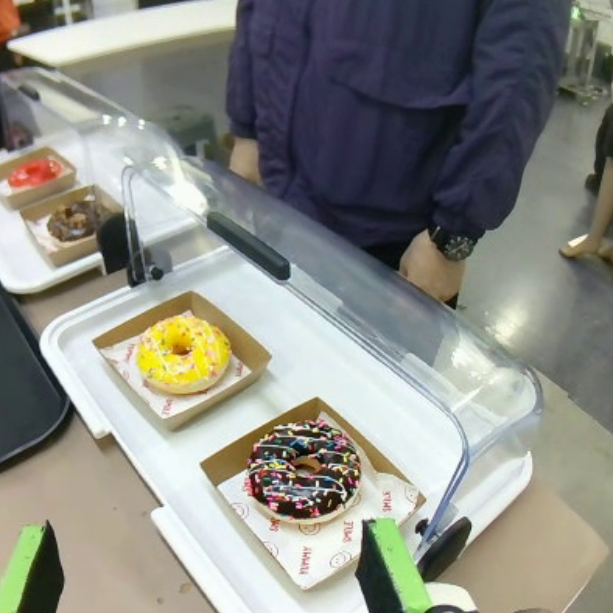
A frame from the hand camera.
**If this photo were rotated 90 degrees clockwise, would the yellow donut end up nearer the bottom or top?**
top

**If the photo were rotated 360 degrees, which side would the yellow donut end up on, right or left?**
left

